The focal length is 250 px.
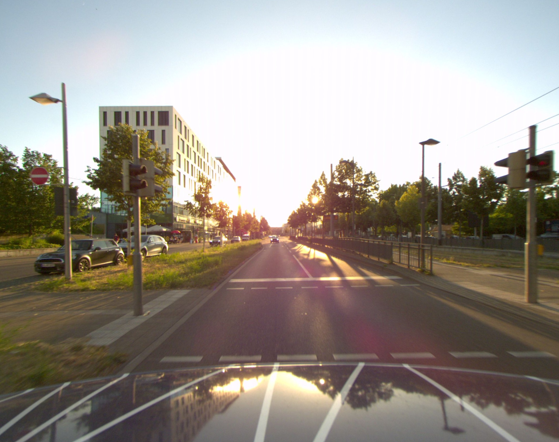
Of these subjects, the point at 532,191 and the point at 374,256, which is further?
the point at 374,256

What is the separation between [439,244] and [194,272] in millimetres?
25538

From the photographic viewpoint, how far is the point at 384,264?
1165 centimetres

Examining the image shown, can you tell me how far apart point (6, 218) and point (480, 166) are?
36811 millimetres

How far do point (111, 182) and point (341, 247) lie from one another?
49.9ft

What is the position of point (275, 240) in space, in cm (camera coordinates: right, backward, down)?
(-66, -5012, 401)

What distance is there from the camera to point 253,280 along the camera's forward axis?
899cm

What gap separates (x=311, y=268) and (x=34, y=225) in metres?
20.7

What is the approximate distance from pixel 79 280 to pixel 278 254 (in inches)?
535

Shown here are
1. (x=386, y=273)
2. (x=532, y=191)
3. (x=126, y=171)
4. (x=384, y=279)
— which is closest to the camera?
(x=126, y=171)

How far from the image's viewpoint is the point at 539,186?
15.9 ft

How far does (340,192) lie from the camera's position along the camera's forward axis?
20.9 meters

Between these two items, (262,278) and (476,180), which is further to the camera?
(476,180)

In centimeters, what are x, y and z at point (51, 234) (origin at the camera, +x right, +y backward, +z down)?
(-2105, -2298, 126)

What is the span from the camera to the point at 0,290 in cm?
776

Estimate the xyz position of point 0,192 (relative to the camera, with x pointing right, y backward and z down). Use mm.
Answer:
(-18752, -16913, -1885)

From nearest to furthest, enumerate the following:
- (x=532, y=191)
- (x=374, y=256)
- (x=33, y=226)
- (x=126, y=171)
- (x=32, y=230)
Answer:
(x=126, y=171)
(x=532, y=191)
(x=374, y=256)
(x=32, y=230)
(x=33, y=226)

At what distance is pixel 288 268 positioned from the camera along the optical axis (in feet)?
39.7

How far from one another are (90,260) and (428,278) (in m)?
13.2

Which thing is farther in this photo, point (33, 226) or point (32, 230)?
point (33, 226)

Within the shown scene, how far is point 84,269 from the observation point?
10.3 meters

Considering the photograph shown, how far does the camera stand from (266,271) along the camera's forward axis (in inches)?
438

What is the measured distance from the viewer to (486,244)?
68.8ft
